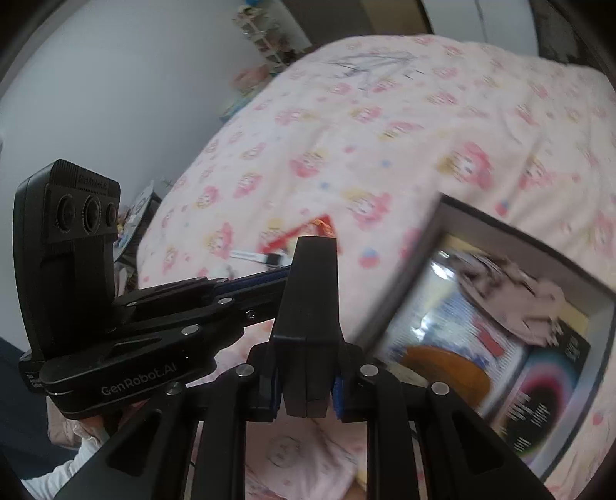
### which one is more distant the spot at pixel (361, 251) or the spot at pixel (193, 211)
the spot at pixel (193, 211)

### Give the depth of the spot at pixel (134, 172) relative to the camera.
52 inches

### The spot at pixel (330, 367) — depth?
3 inches

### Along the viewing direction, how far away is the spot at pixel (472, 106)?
13 inches

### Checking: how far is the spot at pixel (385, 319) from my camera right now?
11 inches

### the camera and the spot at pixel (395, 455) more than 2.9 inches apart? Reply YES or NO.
NO

